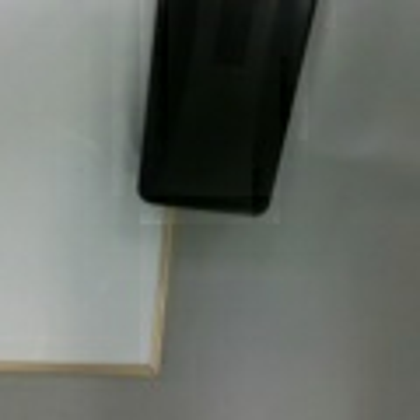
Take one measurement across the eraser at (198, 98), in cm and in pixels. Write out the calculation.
Actual size ~ 4.7 cm
Endpoints: (148, 93), (287, 108)
Size in pixels = sqrt((287 - 148)**2 + (108 - 93)**2) = 140 px
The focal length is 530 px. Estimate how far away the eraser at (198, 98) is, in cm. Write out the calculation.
Distance = focal length * actual size / size in pixels = 530 * 4.7 / 140 = 17.8 cm
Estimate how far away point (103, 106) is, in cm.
20.8
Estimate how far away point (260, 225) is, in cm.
24.7
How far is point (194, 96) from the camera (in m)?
0.175
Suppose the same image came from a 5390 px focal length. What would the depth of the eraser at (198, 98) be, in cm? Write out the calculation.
Distance = focal length * actual size / size in pixels = 5390 * 4.7 / 140 = 180.9 cm
